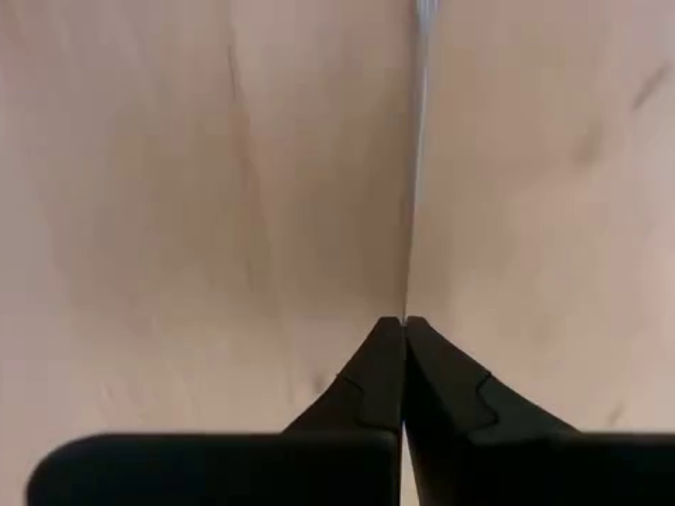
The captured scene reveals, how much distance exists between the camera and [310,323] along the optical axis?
117mm

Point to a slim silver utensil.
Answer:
[415, 167]

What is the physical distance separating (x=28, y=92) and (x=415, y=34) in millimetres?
82

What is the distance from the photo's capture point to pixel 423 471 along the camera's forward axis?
8.3cm

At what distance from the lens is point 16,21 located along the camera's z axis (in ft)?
0.299

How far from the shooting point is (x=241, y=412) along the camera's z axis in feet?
0.395

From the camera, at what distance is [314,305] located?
116 mm

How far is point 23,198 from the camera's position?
99 millimetres

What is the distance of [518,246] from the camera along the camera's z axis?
12.3cm

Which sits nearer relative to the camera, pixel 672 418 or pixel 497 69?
pixel 497 69

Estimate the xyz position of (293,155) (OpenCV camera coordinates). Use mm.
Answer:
(-10, -23, 106)

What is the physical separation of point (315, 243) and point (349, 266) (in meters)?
0.010

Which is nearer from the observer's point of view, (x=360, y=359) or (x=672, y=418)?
(x=360, y=359)

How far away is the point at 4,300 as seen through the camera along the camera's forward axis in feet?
0.339

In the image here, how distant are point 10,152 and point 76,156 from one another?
0.040ft

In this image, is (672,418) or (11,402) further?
(672,418)

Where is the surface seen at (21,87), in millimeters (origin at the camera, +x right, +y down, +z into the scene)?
(-63, -33, 94)
